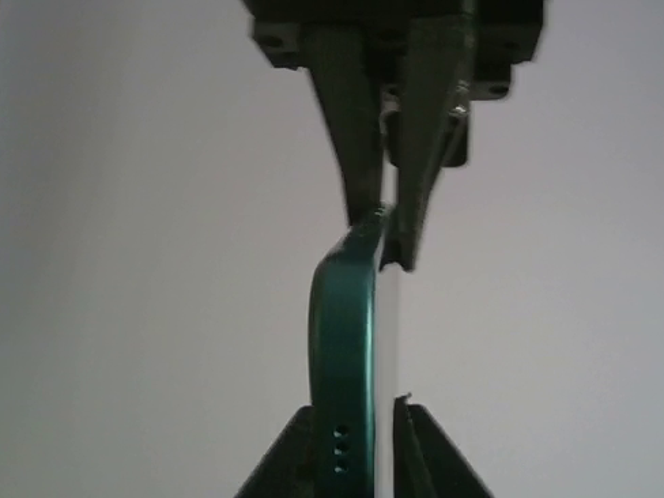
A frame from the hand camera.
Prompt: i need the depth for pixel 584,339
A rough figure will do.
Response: about 63 centimetres

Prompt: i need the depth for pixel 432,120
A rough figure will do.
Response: about 16 centimetres

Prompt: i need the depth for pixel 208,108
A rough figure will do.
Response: about 62 centimetres

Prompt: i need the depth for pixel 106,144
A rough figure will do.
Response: about 60 centimetres

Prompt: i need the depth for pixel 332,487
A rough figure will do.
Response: about 7 centimetres

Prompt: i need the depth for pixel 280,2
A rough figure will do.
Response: about 17 centimetres

